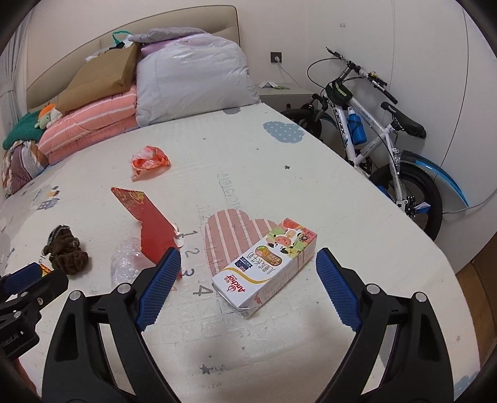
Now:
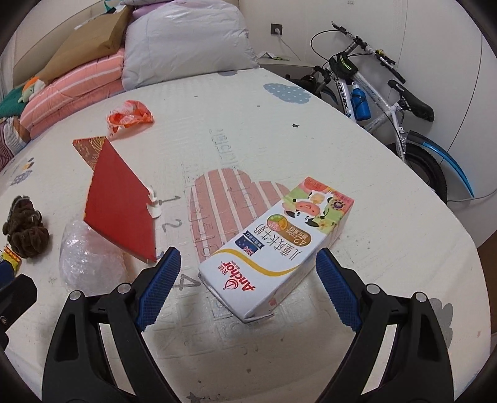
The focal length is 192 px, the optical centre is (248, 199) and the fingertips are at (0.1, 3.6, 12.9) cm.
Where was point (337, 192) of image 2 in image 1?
[306, 228]
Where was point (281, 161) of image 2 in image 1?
[273, 201]
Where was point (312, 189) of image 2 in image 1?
[288, 227]
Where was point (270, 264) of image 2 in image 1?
[255, 276]
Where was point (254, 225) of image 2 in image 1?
[247, 252]
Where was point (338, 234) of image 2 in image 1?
[307, 258]
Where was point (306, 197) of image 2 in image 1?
[283, 233]
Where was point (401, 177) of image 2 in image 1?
[376, 206]
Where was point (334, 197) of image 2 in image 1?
[302, 232]
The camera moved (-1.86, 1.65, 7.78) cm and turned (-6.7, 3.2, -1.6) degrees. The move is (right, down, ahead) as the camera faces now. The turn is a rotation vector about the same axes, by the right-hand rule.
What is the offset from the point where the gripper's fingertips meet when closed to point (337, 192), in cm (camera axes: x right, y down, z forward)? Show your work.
In image 1: (306, 228)
Lens distortion: too large to triangulate
Depth by eye ~ 14.7 cm
Right of the camera ~ 7.4 cm
Down from the camera ~ -0.6 cm
Offset = (right, down, depth) - fingertips = (7.4, -0.6, 14.7) - (0.1, 3.6, 12.9) = (7.3, -4.2, 1.8) cm
Is that point where the fingertips would close? no
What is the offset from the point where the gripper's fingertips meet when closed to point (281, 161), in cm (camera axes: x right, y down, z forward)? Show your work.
In image 1: (273, 201)
Lens distortion: too large to triangulate
Depth by eye ~ 23.9 cm
Right of the camera ~ 4.3 cm
Down from the camera ~ -4.9 cm
Offset = (right, down, depth) - fingertips = (4.3, -4.9, 23.9) - (0.1, 3.6, 12.9) = (4.2, -8.5, 11.0) cm
Is that point where the fingertips would close? no
